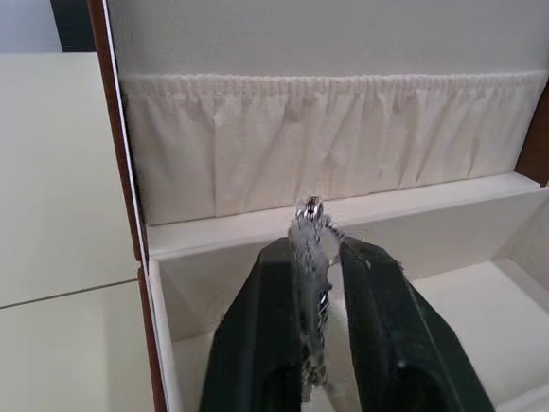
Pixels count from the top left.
1. Which object has the greater depth, the spot at (87, 308) or the spot at (240, 146)?
the spot at (87, 308)
2. i need the depth for the spot at (263, 219)
In centimeters, please.
approximately 16.6 centimetres
3. Range to the spot at (539, 24) (centimeters)?
approximately 17.6 centimetres
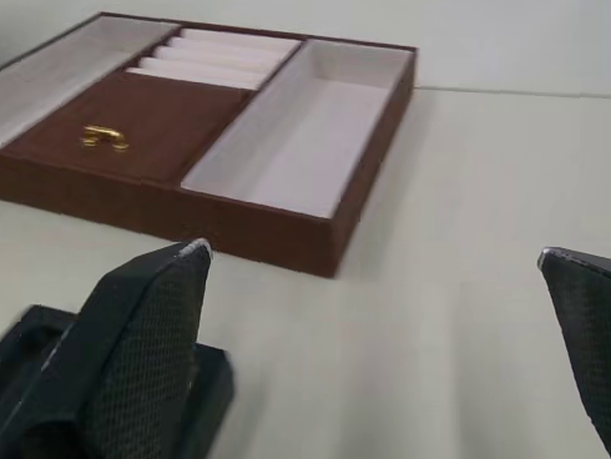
4. Which object has the greater depth, the tray at (210, 134) or the spot at (122, 309)?
the tray at (210, 134)
5. i need the depth for the spot at (316, 162)
In centimeters, please.
approximately 26.0 centimetres
6. Range to the spot at (394, 203) (centimeters)?
approximately 23.5 centimetres
